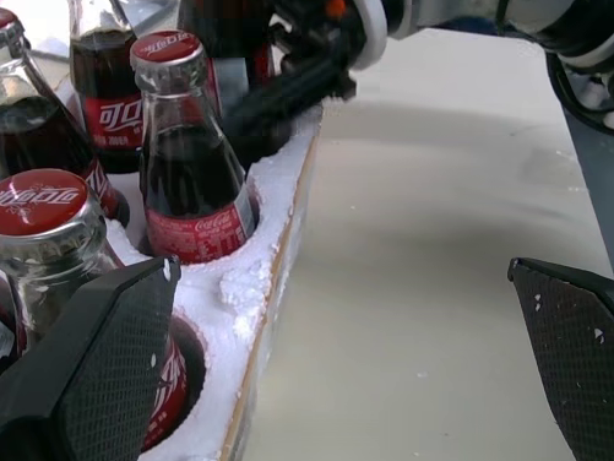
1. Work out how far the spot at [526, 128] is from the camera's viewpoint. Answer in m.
0.474
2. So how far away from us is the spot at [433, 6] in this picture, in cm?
27.5
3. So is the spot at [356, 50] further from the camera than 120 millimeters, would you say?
Yes
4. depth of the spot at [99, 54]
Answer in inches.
10.3
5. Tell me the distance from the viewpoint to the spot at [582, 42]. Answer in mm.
299
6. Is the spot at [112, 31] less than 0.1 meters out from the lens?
No
